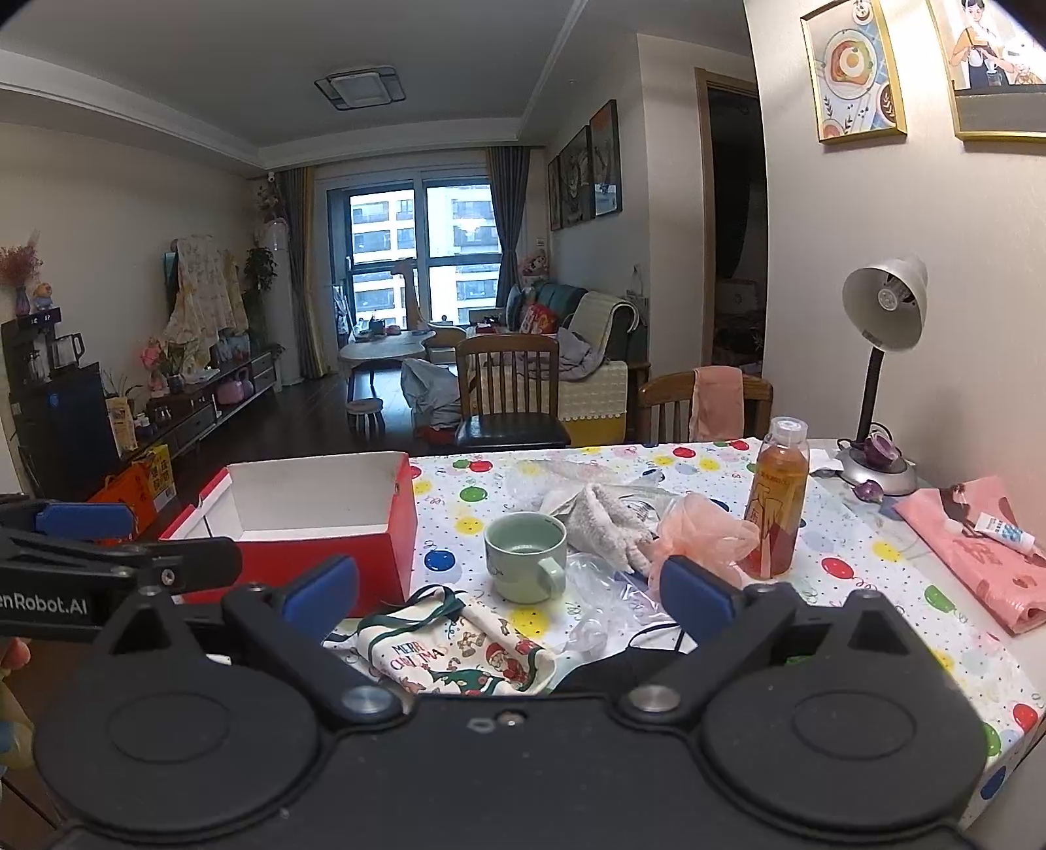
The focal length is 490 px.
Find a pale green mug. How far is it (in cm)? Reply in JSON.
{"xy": [527, 556], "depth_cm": 46.0}
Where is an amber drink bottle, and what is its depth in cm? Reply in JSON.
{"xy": [778, 501], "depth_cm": 46.4}
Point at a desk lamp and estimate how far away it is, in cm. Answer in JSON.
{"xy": [883, 308], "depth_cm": 53.7}
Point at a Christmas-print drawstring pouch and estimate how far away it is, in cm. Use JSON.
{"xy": [458, 651], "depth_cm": 41.6}
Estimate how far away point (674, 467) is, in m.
0.799
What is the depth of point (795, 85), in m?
0.849
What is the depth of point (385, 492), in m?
0.641
